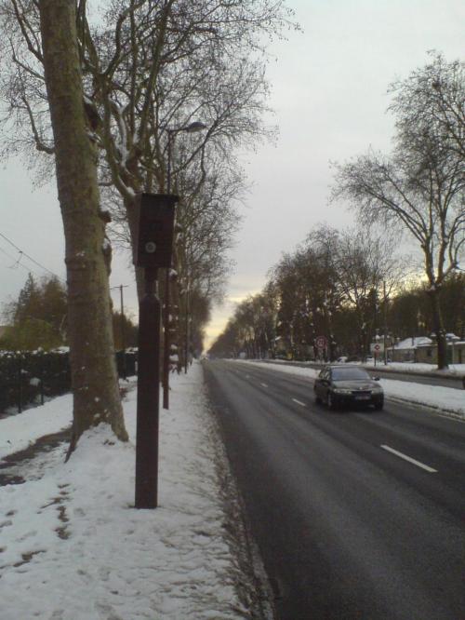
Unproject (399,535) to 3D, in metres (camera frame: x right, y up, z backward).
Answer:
(1.72, -2.32, -5.66)

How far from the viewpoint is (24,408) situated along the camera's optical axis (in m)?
17.8

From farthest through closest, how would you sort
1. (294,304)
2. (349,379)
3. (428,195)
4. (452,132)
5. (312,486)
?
(294,304), (428,195), (452,132), (349,379), (312,486)

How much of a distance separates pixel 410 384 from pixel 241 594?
24.5 m

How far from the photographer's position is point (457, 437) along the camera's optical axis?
462 inches

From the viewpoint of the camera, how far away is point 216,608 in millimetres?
3797

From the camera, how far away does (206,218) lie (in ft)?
122

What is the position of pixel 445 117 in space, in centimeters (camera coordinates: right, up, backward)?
(931, 838, -2398)

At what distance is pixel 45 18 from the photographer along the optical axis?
7898 millimetres

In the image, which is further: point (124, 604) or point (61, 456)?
point (61, 456)

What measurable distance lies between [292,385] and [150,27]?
20.4 meters

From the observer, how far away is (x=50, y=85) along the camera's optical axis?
7.89m

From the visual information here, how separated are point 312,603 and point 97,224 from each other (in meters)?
5.76

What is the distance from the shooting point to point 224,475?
27.7ft

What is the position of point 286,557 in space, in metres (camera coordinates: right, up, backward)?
(0.51, -2.32, -5.16)

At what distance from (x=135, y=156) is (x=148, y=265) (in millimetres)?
8349

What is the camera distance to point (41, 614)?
3.52 m

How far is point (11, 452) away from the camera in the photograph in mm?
9859

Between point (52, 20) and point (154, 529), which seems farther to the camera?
point (52, 20)

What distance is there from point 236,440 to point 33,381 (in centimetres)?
974

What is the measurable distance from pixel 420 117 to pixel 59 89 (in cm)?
1963

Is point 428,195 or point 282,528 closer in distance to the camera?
point 282,528

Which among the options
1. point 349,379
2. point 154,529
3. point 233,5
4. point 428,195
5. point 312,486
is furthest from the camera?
point 428,195
